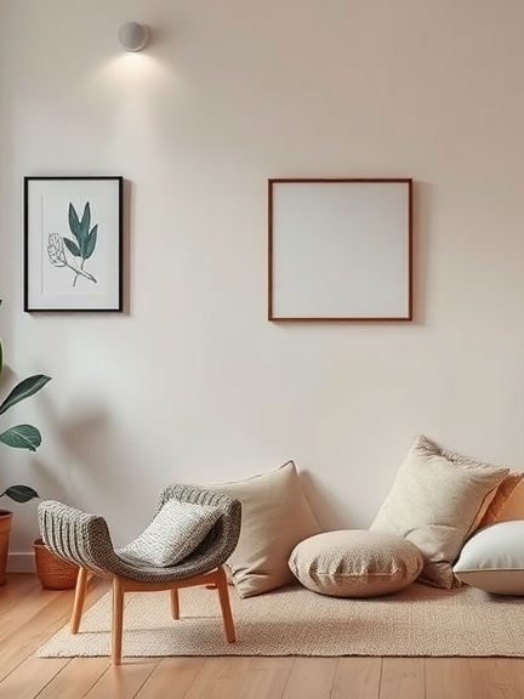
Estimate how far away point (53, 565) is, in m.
5.180
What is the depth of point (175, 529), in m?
4.254
